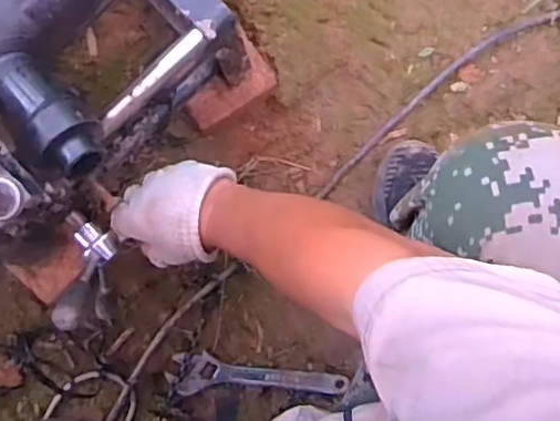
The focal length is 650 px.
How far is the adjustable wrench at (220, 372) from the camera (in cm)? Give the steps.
Opposite edges: (168, 378), (346, 377)
Actual size across the view ~ 23.7 cm
Size in the image = sqrt((346 - 168)**2 + (378 - 377)**2) = 178 px
Distance = focal length * actual size / size in the image = 650 * 23.7 / 178 = 86.5 cm
